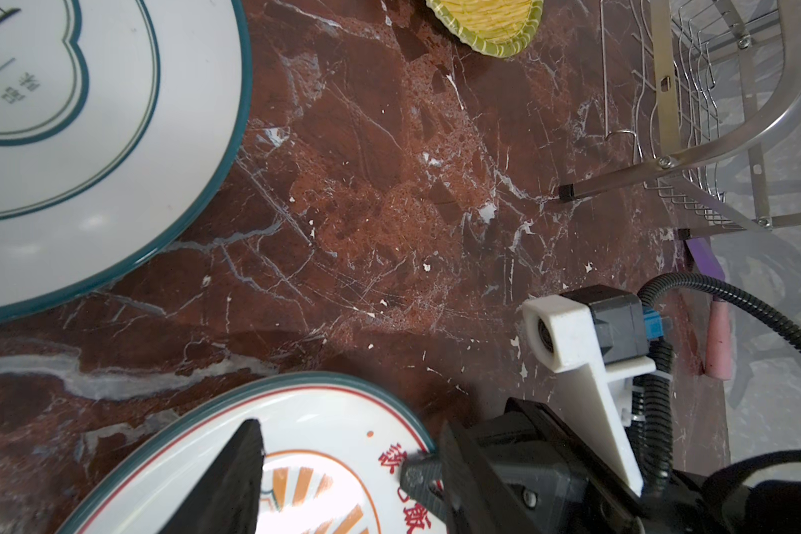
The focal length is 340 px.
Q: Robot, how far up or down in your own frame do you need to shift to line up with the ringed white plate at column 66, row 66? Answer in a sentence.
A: The ringed white plate at column 66, row 66 is 0.089 meters up.
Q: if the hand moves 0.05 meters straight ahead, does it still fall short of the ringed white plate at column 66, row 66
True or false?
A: True
